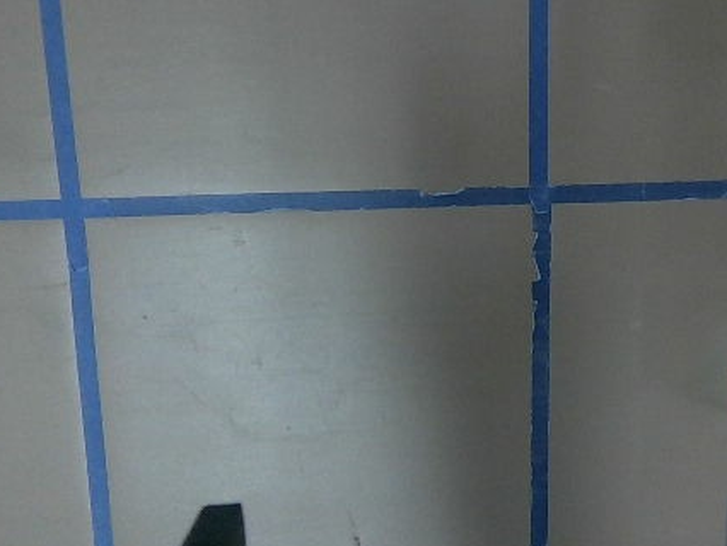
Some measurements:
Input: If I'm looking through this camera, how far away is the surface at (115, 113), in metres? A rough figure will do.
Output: 0.40 m
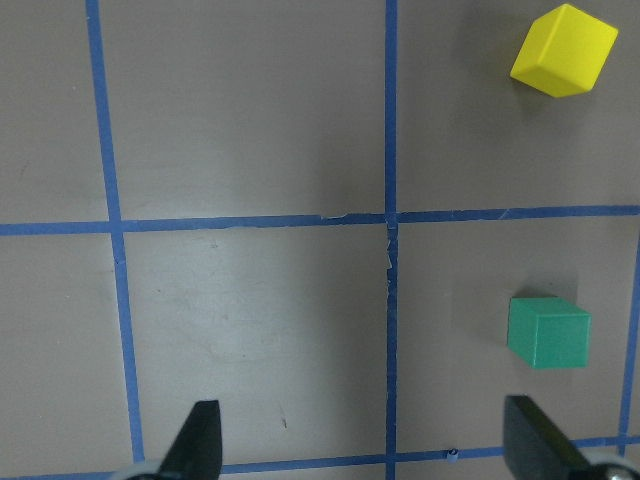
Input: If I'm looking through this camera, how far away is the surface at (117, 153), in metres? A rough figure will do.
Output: 0.39 m
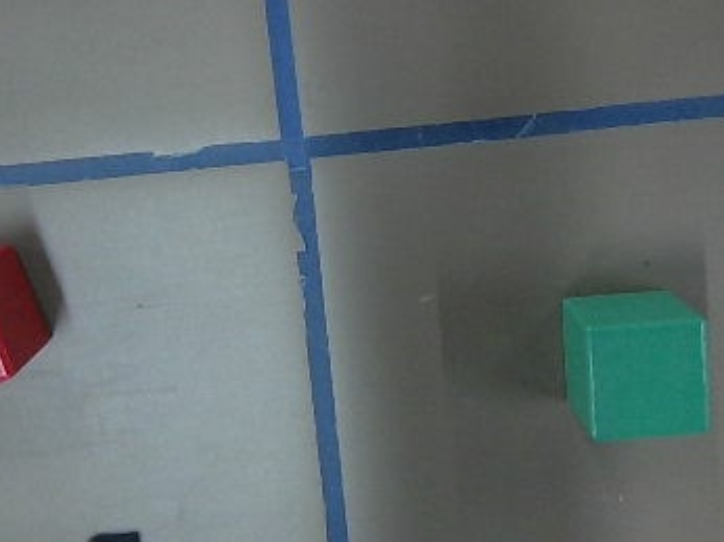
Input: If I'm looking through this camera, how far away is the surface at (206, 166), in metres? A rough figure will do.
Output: 0.43 m
